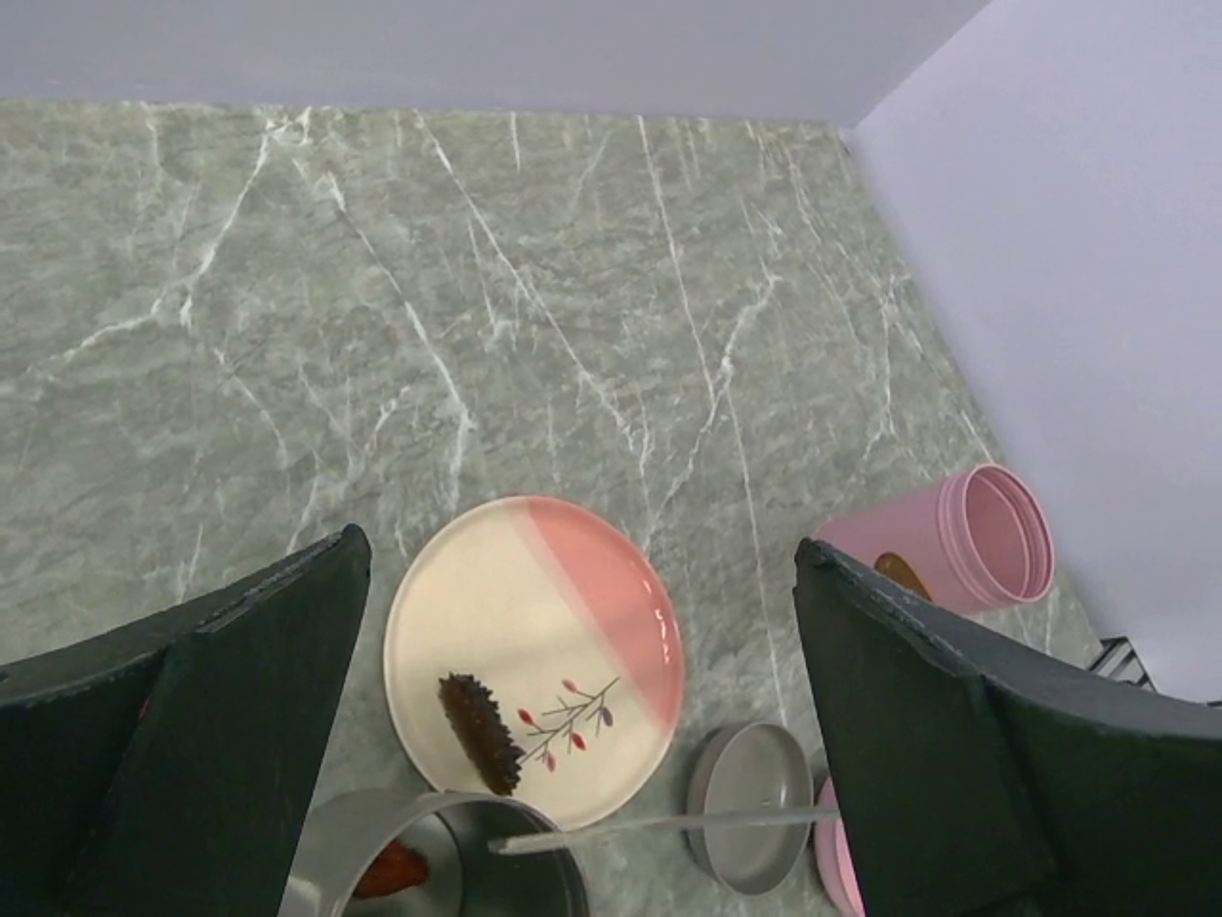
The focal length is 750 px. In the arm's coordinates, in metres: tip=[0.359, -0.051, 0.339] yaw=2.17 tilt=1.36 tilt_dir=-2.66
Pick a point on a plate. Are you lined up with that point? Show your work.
Plate: pixel (527, 597)
Where the gripper would land if it went straight down: (306, 719)
Gap right in the picture ≈ 0.122 m
Gap up in the picture ≈ 0.085 m
Picture right, in the arm's axes = (cos(yaw), sin(yaw)) = (cos(2.17), sin(2.17)) = (-0.564, 0.826)
Picture up, in the arm's axes = (-sin(yaw), cos(yaw)) = (-0.826, -0.564)
Move = gap right × picture right + gap up × picture up = 0.122 × (-0.564, 0.826) + 0.085 × (-0.826, -0.564) = (-0.139, 0.053) m
Target = tip + move = (0.359, -0.051) + (-0.139, 0.053) = (0.220, 0.002) m
Length of the move = √((-0.139)² + 0.053²) = 0.149 m
Lined up (within 0.02 m)? 0.149 ≥ 0.02, so no
